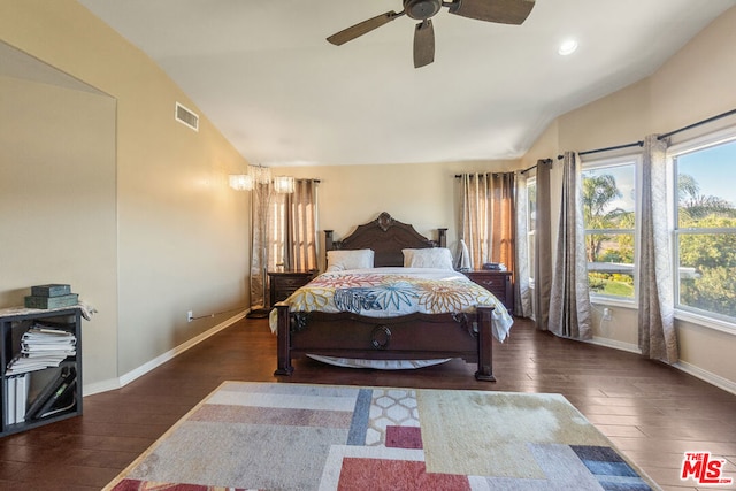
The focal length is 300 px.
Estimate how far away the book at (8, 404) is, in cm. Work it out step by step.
Opposite edges: (9, 377), (9, 425)
Actual span ≈ 28.8 cm
Span in the image = 425 − 377 = 48 px
Depth = focal length × actual span / span in the image = 300 × 28.8 / 48 = 180.0 cm
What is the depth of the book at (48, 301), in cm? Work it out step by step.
Opposite edges: (24, 303), (79, 300)
Actual span ≈ 35.9 cm
Span in the image = √((79 − 24)² + (303 − 300)²) = 55 px
Depth = focal length × actual span / span in the image = 300 × 35.9 / 55 = 195.8 cm
